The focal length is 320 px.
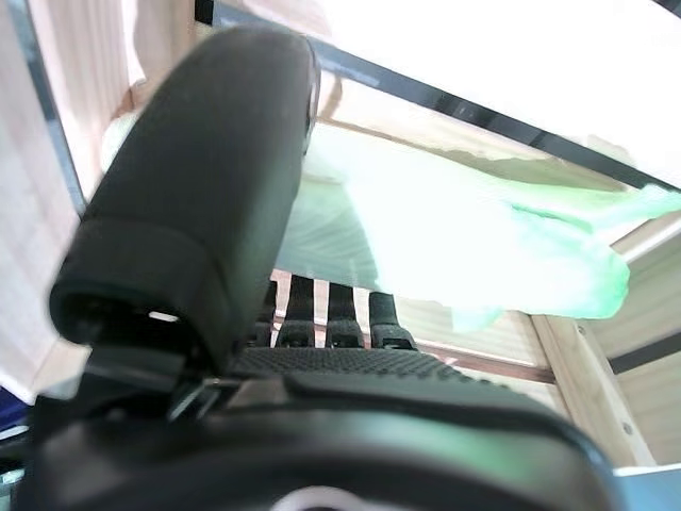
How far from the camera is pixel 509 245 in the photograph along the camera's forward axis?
0.492 feet

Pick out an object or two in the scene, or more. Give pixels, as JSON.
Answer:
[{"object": "cabbage", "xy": [447, 229]}]

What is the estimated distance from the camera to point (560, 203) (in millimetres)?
156

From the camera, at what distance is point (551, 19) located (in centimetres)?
13.0

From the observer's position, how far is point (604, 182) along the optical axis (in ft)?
0.595

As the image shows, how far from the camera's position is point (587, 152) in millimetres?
174

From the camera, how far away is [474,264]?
0.150m

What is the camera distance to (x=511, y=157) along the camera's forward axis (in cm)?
17.7
